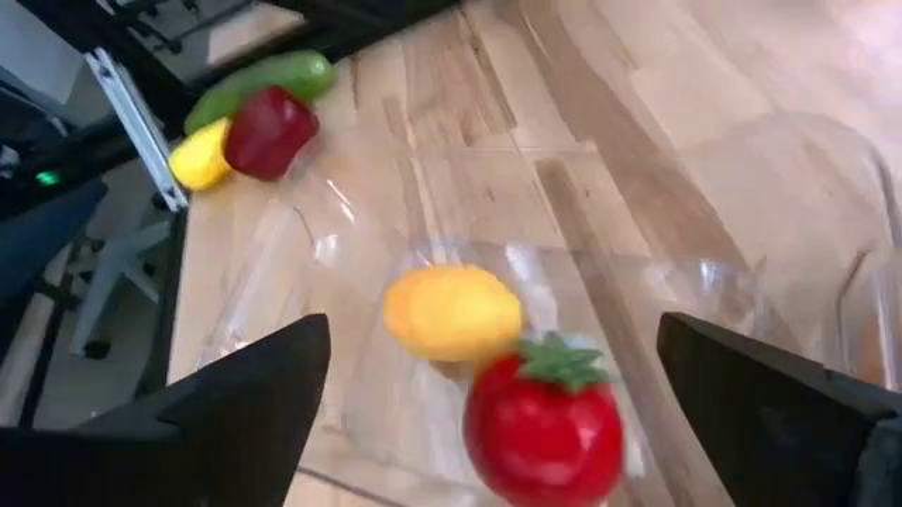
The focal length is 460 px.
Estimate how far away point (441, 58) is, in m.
0.420
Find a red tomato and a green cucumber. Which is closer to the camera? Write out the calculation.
Red tomato: pixel (543, 431), depth ≈ 17.8 cm
Green cucumber: pixel (299, 71), depth ≈ 43.8 cm
Comparison: 17.8 < 43.8
Closer to the camera: red tomato
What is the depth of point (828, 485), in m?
0.065
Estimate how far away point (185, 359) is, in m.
0.352
